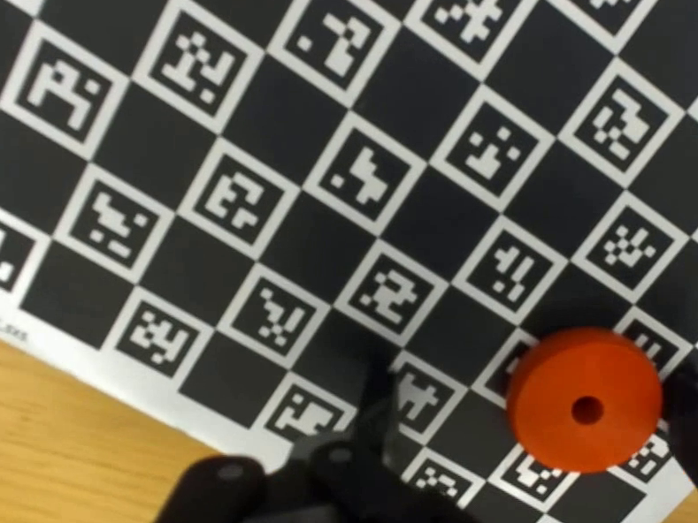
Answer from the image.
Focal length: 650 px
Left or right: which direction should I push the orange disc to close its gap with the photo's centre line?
left
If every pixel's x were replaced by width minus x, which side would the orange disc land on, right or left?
left
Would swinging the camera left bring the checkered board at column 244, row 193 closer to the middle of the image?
yes
